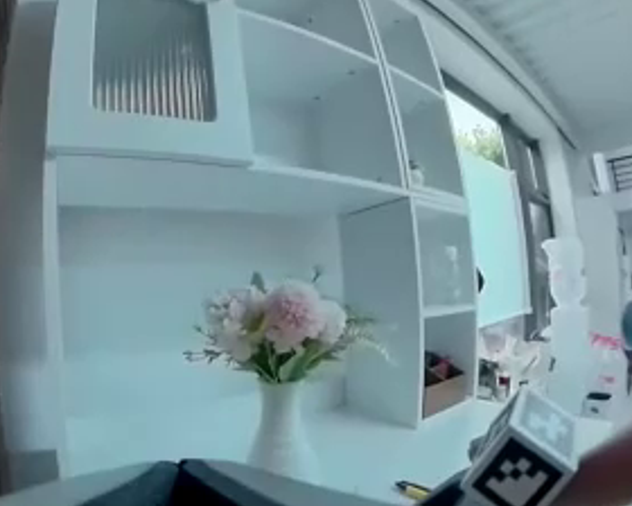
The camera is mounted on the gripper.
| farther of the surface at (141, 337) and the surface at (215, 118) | the surface at (141, 337) |
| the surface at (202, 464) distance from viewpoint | 9.0 centimeters |
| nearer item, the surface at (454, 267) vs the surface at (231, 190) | the surface at (231, 190) |
